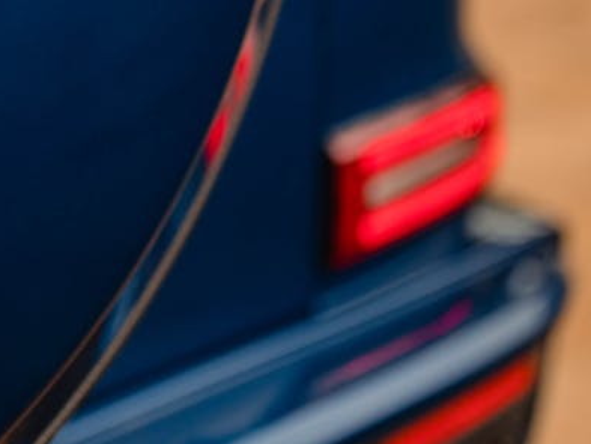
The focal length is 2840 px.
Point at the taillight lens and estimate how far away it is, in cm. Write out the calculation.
Location: (411, 167)
Edge pixels: (331, 240), (500, 95)
Size in pixels = √((500 - 331)² + (240 - 95)²) = 223 px
Physical size ≈ 14.4 cm
Depth = focal length × physical size / size in pixels = 2840 × 14.4 / 223 = 183.4 cm
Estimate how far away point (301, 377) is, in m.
1.738
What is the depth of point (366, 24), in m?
1.780
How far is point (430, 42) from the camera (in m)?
1.866
